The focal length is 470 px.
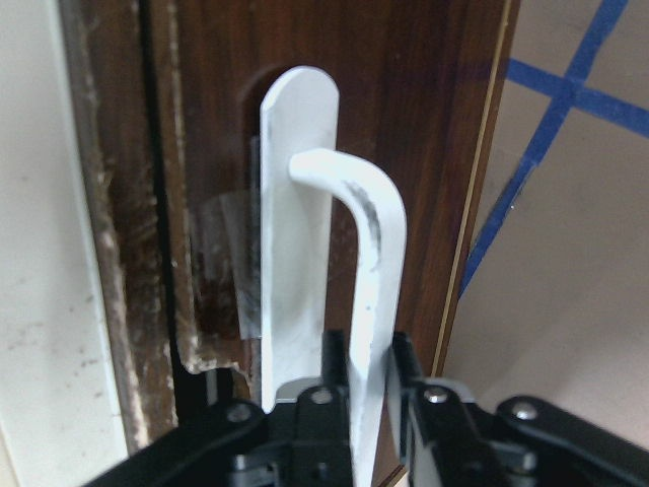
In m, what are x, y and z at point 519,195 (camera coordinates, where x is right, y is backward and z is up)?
(0.099, -0.251, 0.025)

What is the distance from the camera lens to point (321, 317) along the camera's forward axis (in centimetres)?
15.1

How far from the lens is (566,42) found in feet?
0.71

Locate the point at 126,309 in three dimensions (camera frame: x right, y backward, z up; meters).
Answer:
(-0.049, -0.113, -0.016)

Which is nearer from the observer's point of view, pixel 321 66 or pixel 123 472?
pixel 123 472

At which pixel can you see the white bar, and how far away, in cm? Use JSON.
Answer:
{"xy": [371, 254], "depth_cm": 11.7}

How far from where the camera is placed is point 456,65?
0.20 m

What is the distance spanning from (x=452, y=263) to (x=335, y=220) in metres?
0.14

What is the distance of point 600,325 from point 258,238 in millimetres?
202

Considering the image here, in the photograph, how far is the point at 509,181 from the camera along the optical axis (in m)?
0.25

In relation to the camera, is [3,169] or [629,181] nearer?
[3,169]

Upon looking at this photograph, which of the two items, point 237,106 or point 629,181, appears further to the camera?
point 629,181

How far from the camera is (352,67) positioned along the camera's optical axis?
144 mm

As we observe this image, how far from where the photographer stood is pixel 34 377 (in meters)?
0.11

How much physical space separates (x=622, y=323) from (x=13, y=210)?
0.841 ft

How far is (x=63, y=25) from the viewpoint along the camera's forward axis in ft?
0.29

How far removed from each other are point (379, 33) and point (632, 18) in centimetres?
12.3

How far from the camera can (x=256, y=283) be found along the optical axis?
0.424 feet
